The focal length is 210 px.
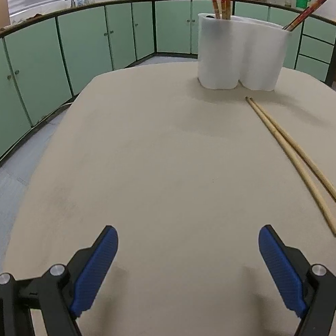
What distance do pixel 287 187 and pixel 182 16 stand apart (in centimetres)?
241.5

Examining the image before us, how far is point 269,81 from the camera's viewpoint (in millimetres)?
304

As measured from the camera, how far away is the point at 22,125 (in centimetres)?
111.4

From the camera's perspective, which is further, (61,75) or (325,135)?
(61,75)

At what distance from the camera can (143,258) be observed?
0.136 meters

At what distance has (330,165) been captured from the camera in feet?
0.599

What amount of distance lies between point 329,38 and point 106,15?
2095mm

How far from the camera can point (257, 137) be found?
0.224 meters

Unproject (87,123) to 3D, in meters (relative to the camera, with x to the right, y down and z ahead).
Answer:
(-0.113, -0.062, 0.272)

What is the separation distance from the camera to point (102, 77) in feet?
1.332

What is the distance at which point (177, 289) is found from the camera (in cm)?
11.8

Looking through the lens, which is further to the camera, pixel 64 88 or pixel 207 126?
pixel 64 88

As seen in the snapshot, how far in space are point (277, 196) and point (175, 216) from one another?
0.091 m

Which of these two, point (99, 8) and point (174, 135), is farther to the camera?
point (99, 8)

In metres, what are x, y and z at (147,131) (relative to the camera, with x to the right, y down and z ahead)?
(-0.024, -0.042, 0.242)

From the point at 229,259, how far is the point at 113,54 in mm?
1968

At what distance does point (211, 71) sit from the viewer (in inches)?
11.70

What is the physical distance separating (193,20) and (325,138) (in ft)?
7.511

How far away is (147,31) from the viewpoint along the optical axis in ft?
6.567

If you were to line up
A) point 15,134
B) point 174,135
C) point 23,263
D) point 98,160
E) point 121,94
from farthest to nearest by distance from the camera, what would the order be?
point 15,134 → point 121,94 → point 174,135 → point 98,160 → point 23,263

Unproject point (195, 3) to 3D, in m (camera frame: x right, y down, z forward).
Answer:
(0.237, -1.771, 1.707)

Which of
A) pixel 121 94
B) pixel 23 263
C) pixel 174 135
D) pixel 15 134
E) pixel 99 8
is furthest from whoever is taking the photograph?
pixel 99 8

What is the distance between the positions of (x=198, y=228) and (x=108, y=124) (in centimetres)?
18.2
